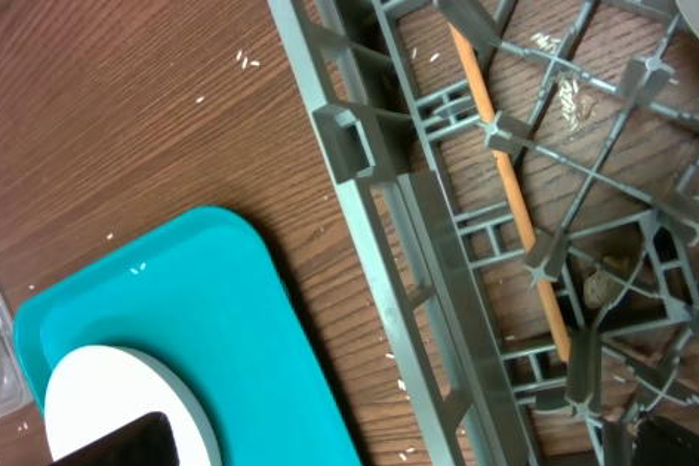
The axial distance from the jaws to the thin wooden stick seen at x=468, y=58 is 18 centimetres.
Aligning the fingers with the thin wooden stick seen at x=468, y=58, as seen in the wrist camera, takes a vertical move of 7 centimetres up.
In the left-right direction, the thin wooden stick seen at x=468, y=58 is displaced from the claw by 3 centimetres right.
